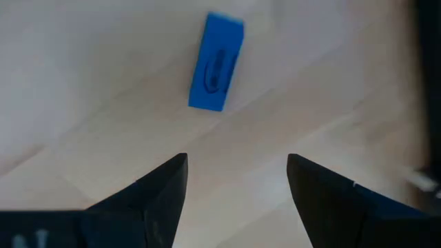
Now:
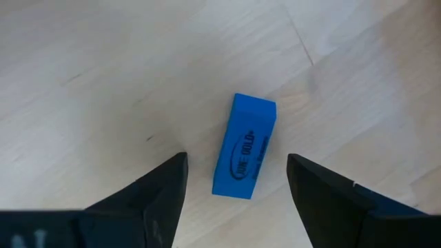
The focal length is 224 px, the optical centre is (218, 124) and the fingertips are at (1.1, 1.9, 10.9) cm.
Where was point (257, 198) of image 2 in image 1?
[227, 110]
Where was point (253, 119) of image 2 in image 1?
[224, 39]
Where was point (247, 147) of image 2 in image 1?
[218, 63]
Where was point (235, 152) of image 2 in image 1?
[208, 69]
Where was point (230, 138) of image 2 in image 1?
[203, 57]
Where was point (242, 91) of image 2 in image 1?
[215, 11]
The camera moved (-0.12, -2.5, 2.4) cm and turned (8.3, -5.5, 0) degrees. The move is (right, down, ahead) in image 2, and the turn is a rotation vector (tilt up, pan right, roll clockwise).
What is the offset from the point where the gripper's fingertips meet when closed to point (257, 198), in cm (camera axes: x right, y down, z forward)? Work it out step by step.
Match in image 1: (227, 110)
Lens distortion: small
Corrected for the turn = (227, 110) rotated by (-8.3, 5.5, 0) degrees = (249, 143)
Parallax in y = 143 - 198 = -55 px
Pixels from centre = 143 - 124 = 19 px
Depth = (focal length * move down - pixels from centre * move ahead) / parallax = (224 * (-2.5) - 19 * 2.4) / (-55) = (-560 - 45.6) / (-55) = -605.6 / (-55) = 11.0 cm
Right of the camera = (x - centre x) * depth / focal length = (257 - 218) * 11.0 / 224 = 1.9 cm
Down from the camera = (y - centre y) * depth / focal length = (198 - 124) * 11.0 / 224 = 3.6 cm
From the fingertips = (right, down, depth) - fingertips = (1.9, 3.6, 11.0) - (1.1, 1.9, 10.9) = (0.8, 1.7, 0.1) cm
Between the fingers? maybe
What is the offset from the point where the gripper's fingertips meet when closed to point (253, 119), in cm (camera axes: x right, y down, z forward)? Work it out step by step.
Match in image 1: (224, 39)
Lens distortion: small
Corrected for the turn = (224, 39) rotated by (-8.3, 5.5, 0) degrees = (245, 74)
Parallax in y = 74 - 119 = -45 px
Pixels from centre = 74 - 124 = -50 px
Depth = (focal length * move down - pixels from centre * move ahead) / parallax = (224 * (-2.5) - (-50) * 2.4) / (-45) = (-560 - (-120)) / (-45) = -440 / (-45) = 9.8 cm
Right of the camera = (x - centre x) * depth / focal length = (253 - 218) * 9.8 / 224 = 1.5 cm
Down from the camera = (y - centre y) * depth / focal length = (119 - 124) * 9.8 / 224 = -0.2 cm
From the fingertips = (right, down, depth) - fingertips = (1.5, -0.2, 9.8) - (1.1, 1.9, 10.9) = (0.4, -2.1, -1.1) cm
Between the fingers? no
